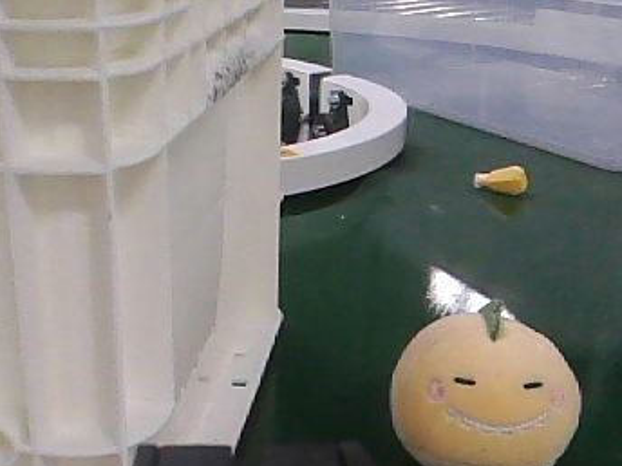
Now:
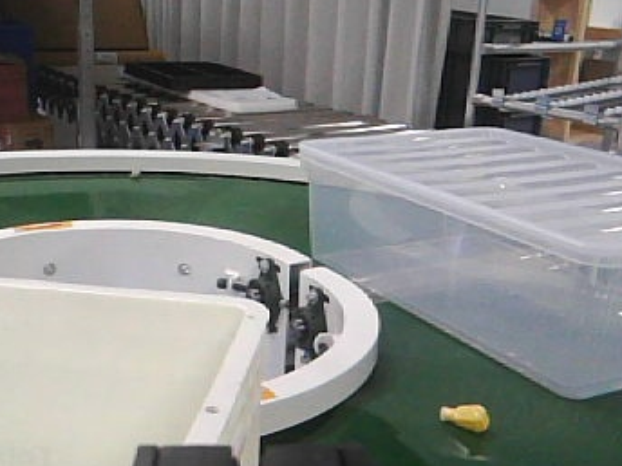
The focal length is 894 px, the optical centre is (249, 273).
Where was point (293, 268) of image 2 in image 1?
[314, 77]
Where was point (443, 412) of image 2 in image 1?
[477, 178]
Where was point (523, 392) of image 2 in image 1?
[562, 167]
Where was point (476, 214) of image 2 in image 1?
out of view
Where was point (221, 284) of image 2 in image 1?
hidden
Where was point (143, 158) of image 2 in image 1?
hidden
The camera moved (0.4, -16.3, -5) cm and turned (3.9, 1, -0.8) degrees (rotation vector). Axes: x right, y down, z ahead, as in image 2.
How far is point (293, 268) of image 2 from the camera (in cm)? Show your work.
Match in image 1: (314, 77)
Lens distortion: small
Corrected for the turn = (314, 77) rotated by (-3.9, -1, 0.8) degrees = (300, 141)
Disparity in y = 141 − 268 = -127 px
Pixels from centre = 141 − 273 = -132 px
Depth = (focal length × move down − pixels from centre × move ahead) / disparity = (894 × (-16.3) − (-132) × (-5)) / (-127) = (-14572.2 − 660) / (-127) = -15232.2 / (-127) = 119.9 cm
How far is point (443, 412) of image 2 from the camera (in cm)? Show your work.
Match in image 1: (477, 178)
Lens distortion: small
Corrected for the turn = (477, 178) rotated by (-3.9, -1, 0.8) degrees = (460, 243)
Disparity in y = 243 − 412 = -169 px
Pixels from centre = 243 − 273 = -30 px
Depth = (focal length × move down − pixels from centre × move ahead) / disparity = (894 × (-16.3) − (-30) × (-5)) / (-169) = (-14572.2 − 150) / (-169) = -14722.2 / (-169) = 87.1 cm
